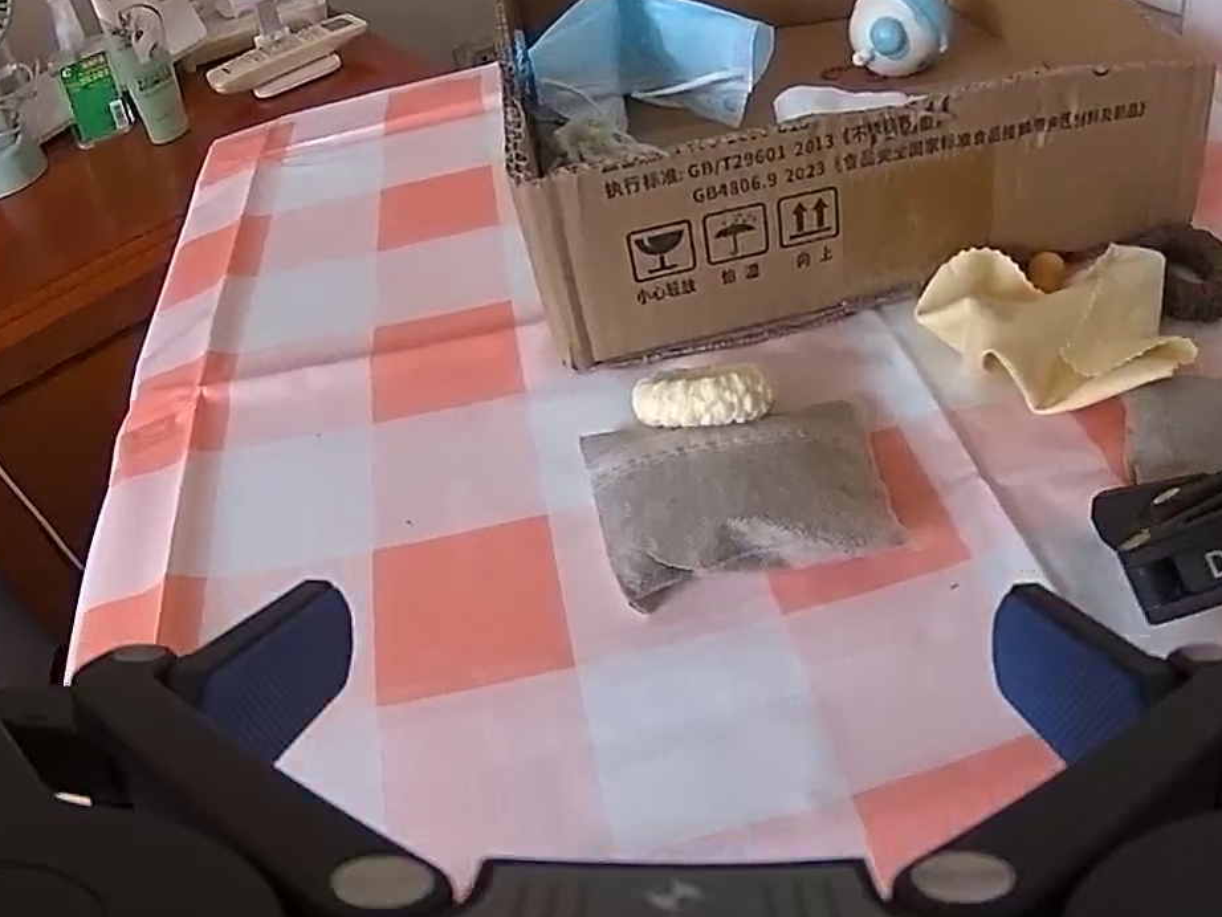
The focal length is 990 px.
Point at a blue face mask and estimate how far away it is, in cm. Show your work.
Pixel: (643, 44)
Edge pixels: (534, 43), (757, 78)
Size in the image = √((757 − 534)² + (78 − 43)²) = 226 px
Actual size ≈ 9.5 cm
Distance from the camera = focal length × actual size ÷ size in the image = 990 × 9.5 ÷ 226 = 41.6 cm
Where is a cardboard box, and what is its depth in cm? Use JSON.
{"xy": [1055, 127], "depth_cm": 31.4}
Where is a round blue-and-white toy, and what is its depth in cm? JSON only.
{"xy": [900, 20], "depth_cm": 43.0}
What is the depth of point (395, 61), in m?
0.75
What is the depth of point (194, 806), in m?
0.06
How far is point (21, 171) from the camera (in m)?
0.67
